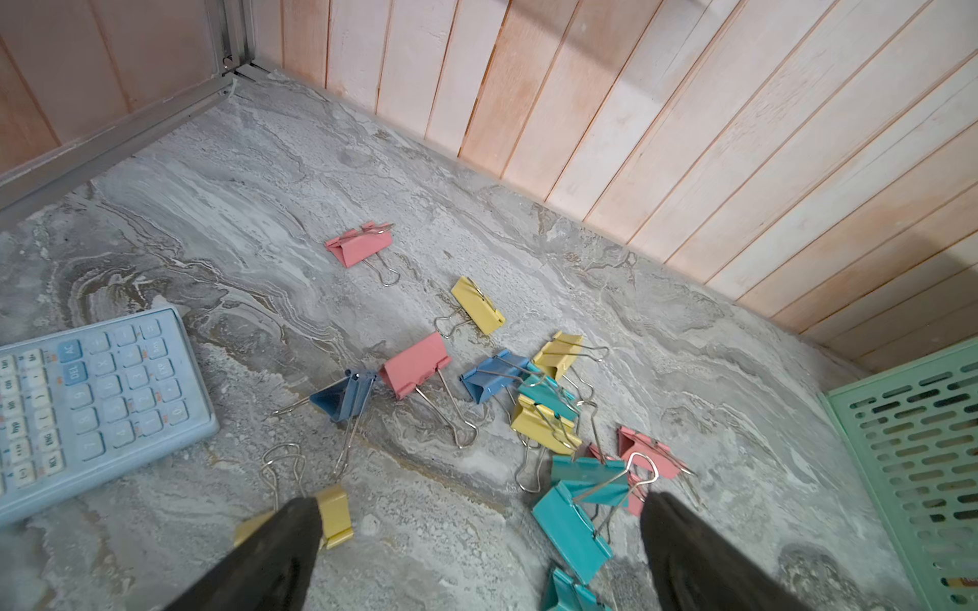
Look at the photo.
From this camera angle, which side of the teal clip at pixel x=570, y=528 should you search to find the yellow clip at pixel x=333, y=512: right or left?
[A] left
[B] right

[A] left

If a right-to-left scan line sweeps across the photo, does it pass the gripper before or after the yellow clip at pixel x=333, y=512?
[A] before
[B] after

[A] before

